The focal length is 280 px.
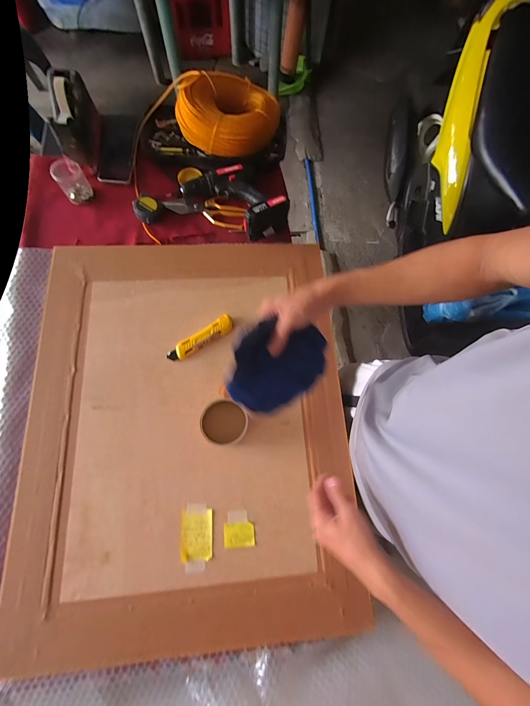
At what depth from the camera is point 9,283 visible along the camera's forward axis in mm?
594

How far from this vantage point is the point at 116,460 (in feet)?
1.637

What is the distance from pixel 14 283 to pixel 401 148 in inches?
62.01

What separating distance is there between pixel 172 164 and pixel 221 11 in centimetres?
197.0

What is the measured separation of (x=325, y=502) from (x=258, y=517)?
154mm

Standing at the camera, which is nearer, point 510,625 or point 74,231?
point 510,625

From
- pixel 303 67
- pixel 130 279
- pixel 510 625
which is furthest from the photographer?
pixel 303 67

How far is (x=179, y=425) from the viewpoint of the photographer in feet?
1.749

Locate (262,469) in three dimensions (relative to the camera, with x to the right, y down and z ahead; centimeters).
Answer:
(-0.4, 21.7, 52.3)

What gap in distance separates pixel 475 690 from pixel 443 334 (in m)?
1.026

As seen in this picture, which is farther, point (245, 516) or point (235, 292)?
point (235, 292)

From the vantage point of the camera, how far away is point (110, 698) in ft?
1.386

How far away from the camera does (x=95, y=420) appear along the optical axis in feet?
1.706

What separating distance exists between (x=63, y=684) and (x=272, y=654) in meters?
0.320

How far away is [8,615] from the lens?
0.407 metres

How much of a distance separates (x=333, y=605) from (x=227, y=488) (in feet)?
0.849

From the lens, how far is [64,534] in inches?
18.32

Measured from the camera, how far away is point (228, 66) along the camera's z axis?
206.3 centimetres

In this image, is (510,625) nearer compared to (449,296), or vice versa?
(510,625)

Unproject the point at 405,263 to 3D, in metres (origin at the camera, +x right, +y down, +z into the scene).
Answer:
(0.189, -0.121, 0.378)

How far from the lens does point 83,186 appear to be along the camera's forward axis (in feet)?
2.204

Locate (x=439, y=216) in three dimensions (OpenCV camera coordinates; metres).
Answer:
(0.678, -0.533, 1.091)

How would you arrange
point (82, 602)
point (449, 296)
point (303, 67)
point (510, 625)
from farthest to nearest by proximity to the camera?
point (303, 67)
point (82, 602)
point (449, 296)
point (510, 625)
